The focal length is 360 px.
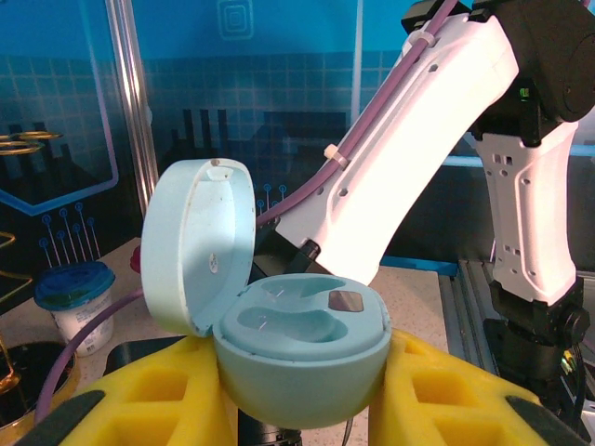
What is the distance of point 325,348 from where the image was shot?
0.065 metres

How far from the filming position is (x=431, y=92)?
0.212 meters

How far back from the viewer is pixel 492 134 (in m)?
0.298

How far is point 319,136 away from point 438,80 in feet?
1.778

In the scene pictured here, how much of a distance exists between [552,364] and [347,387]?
476 millimetres

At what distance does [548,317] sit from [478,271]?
1.099 ft

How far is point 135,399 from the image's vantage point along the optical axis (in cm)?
6.3

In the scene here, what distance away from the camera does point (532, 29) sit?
209 millimetres

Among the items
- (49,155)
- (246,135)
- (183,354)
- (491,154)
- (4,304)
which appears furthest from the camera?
(246,135)

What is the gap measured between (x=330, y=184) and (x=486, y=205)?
589 mm

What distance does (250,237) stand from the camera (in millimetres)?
116

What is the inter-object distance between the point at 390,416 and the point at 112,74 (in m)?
0.891

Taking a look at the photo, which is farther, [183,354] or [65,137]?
[65,137]

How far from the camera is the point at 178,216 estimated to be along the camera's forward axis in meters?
0.065

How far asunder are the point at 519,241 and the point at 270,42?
0.583 meters

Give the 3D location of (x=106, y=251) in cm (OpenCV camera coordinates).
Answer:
(-42.7, 6.5, 80.4)

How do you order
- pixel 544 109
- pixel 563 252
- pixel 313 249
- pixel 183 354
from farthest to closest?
pixel 563 252
pixel 544 109
pixel 313 249
pixel 183 354

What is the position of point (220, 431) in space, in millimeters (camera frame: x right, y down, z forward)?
(-14, 39, 67)

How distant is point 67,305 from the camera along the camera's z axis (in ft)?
1.490

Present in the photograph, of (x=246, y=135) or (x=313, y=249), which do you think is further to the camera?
(x=246, y=135)

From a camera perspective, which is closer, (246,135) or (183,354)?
(183,354)

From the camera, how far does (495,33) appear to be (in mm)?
209

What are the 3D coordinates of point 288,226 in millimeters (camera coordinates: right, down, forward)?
(-6, 2, 231)
